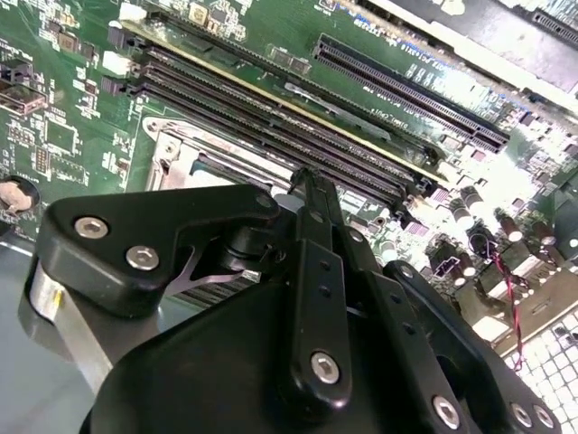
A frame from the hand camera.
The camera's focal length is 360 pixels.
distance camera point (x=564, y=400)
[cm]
The camera is 15.0 cm from point (x=564, y=400).

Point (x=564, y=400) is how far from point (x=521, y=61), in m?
Approximately 0.147 m.

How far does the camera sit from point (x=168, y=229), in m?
Close to 0.084 m.

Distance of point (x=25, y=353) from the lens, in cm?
Approximately 19.0 cm.

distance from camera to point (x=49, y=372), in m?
Depth: 0.188 m.

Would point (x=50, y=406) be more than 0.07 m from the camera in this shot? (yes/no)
yes

